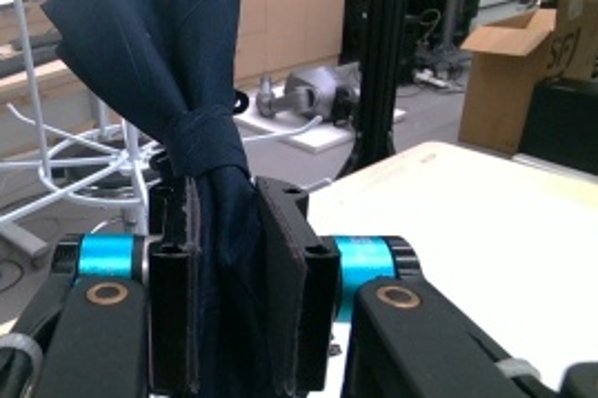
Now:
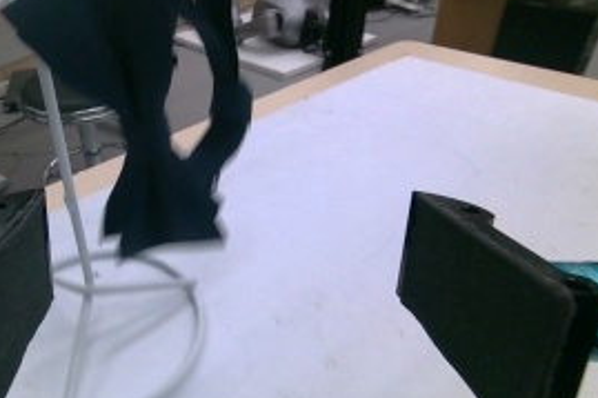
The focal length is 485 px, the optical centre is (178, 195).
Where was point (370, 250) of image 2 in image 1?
hidden
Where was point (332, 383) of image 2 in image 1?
out of view
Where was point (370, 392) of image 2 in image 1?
out of view
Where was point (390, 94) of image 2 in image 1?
[420, 200]
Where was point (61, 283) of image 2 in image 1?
hidden
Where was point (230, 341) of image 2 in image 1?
out of view
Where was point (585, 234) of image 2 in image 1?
out of view
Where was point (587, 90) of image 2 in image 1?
out of view
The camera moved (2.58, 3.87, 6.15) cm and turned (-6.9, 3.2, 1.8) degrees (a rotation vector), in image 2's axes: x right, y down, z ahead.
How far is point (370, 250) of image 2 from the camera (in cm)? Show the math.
Match in image 1: hidden, so can't triangulate
Depth ≈ 33.5 cm
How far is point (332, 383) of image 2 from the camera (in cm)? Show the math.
Match in image 1: out of view, so can't triangulate
Depth ≈ 25.5 cm
